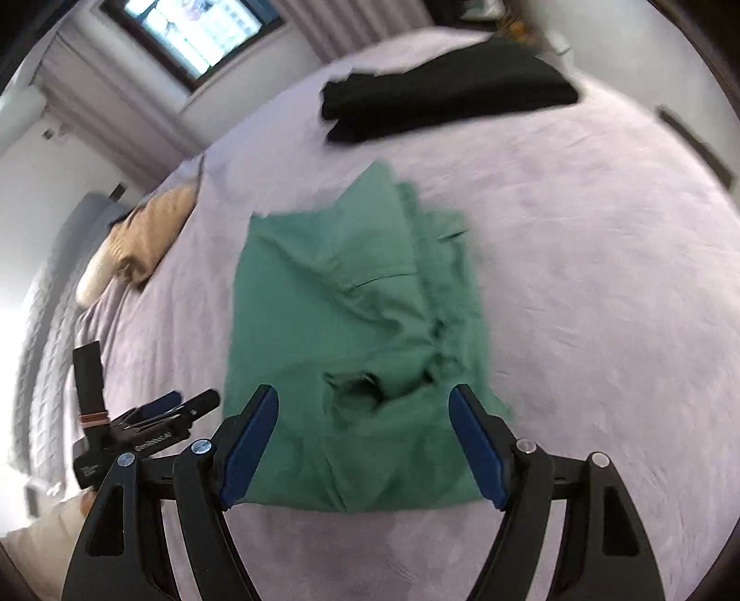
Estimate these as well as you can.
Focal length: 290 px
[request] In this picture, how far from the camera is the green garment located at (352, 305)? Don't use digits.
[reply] two hundred fifty-three millimetres
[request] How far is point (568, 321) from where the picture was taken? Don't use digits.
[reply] one hundred sixty-four millimetres
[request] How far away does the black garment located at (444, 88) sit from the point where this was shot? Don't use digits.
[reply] two hundred eighty-nine millimetres
